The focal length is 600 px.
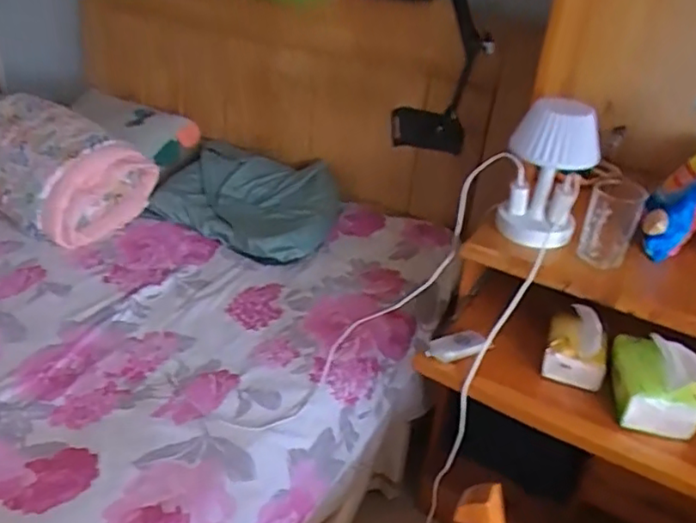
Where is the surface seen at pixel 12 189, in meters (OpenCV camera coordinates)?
(-0.755, -0.161, 1.355)

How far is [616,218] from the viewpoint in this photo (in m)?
0.915

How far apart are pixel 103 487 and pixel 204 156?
865 millimetres

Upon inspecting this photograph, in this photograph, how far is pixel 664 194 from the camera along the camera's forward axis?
39.15 inches

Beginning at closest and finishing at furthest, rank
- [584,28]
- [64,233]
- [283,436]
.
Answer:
[283,436] → [584,28] → [64,233]

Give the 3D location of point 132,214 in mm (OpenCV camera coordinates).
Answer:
(-493, -107, 1380)

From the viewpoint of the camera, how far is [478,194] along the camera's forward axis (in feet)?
3.481

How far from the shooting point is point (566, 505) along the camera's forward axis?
114.6 centimetres

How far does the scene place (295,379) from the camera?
1047mm

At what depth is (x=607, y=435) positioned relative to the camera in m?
0.840

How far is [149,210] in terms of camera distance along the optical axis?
138.8 centimetres

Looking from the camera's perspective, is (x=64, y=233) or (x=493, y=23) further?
(x=64, y=233)

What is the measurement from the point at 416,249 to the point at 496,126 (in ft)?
1.230

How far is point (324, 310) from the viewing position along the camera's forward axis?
3.944ft

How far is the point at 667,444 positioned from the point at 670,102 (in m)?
0.753

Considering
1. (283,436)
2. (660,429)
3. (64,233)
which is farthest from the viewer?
(64,233)

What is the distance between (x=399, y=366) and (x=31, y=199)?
893 mm

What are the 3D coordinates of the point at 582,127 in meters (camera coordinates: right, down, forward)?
(0.359, -0.205, 0.924)

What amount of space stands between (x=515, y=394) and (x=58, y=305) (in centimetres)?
86.1

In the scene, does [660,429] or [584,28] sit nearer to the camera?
[660,429]

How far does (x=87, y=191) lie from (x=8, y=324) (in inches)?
14.89

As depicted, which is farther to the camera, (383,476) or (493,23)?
(383,476)

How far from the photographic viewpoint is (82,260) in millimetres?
1279
